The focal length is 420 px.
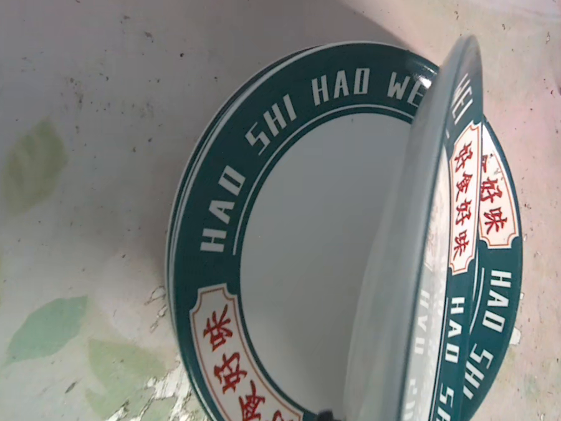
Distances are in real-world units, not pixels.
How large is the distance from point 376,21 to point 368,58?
0.05 m

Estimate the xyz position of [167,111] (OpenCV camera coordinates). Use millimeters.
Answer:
(-44, -38, 177)

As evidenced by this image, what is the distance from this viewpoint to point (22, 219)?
0.532ft

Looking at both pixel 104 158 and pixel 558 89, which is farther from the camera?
pixel 558 89

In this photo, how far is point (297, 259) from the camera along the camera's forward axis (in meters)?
0.18

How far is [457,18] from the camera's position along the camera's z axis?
0.23m

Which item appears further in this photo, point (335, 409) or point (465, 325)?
point (335, 409)

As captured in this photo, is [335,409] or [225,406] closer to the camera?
[225,406]

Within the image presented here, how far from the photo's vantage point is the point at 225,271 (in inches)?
6.34

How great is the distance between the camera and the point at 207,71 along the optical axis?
0.598 feet

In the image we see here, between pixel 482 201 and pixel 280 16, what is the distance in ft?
0.44

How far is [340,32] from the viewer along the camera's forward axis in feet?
0.67

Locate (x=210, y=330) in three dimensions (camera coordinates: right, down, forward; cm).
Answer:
(-2.3, 4.0, 15.9)

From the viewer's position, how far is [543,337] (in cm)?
26.8

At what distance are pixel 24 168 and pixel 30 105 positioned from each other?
0.82 inches

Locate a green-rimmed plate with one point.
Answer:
(412, 262)

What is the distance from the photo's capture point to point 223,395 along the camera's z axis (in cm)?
16.0

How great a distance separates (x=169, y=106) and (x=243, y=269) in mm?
69
